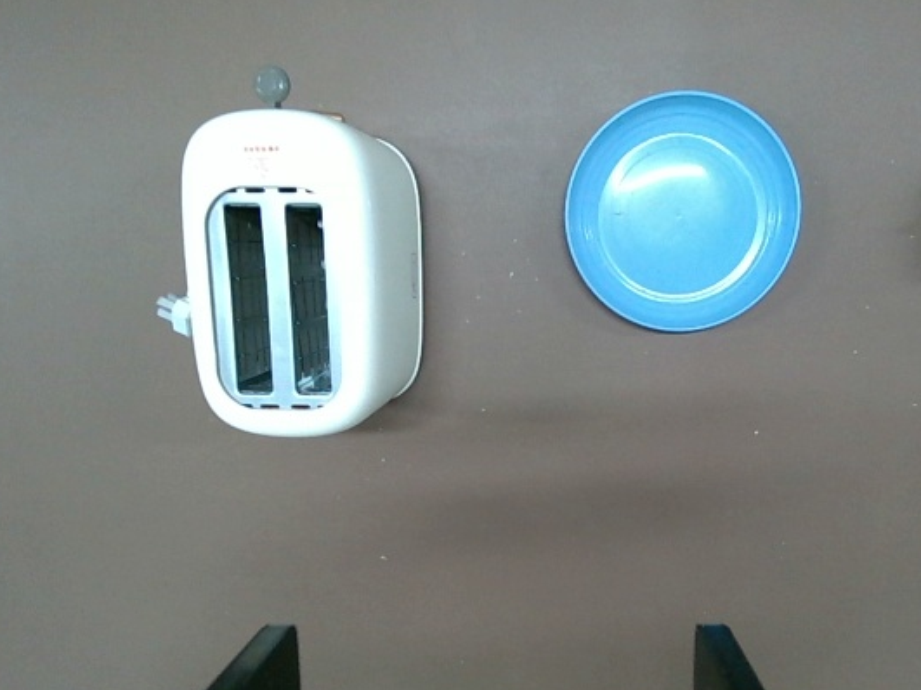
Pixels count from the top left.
[request] quick one: wrist camera frame, up or down for the fingers to point at the white toaster near (302, 273)
[reply] up
[request] By how much, and which way, is the white toaster near (302, 273) off to the side of the gripper?
[reply] left 0.158 m
